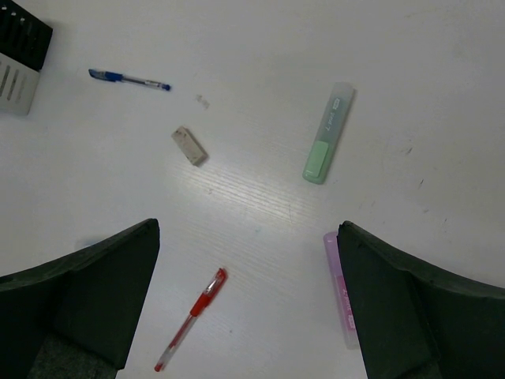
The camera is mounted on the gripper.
how wide would u say the pale-green marker located at 339,103 is -> Approximately 2.5 cm
If you measured straight from the pale-green marker located at 339,103 to the lilac marker located at 330,238 with a ruler, what would you get? -> Approximately 15.1 cm
Of the two, the pale-green marker located at 339,103 and the beige eraser located at 185,140, which is closest to the camera? -> The pale-green marker
Give me the depth of the red pen located at 219,278. -> Approximately 36.6 cm
Say which is more distant from the camera: the lilac marker located at 330,238 or the blue pen located at 104,75. -> The blue pen
